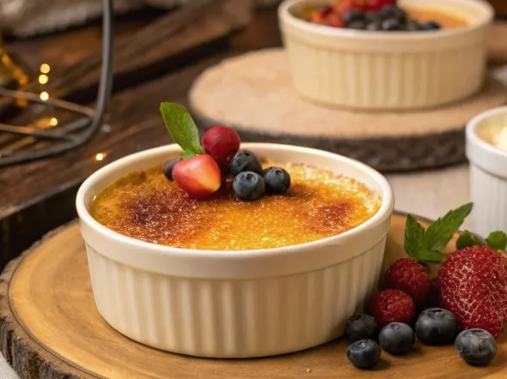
**The ceramic ramekin near <233, 279> width? No need to be exact.**
I'd estimate 124 mm.

**longest dimension the caramelized sugar crust
No need to be exact.**
129 mm.

**What's the camera's distance to the ceramic ramekin near <233, 279>? No need to be exact.**
Maybe 742 mm.

**In this picture, how far from the camera is the caramelized sugar crust? No need to be exact.**
The camera is 781 mm from the caramelized sugar crust.

**Say the depth of the second ramekin with berries near <384, 44>. No need to be exact.**
993 mm or so.

**The caramelized sugar crust near <231, 213> is how far from the ceramic ramekin near <233, 279>? No need to be exact.**
About 48 mm.

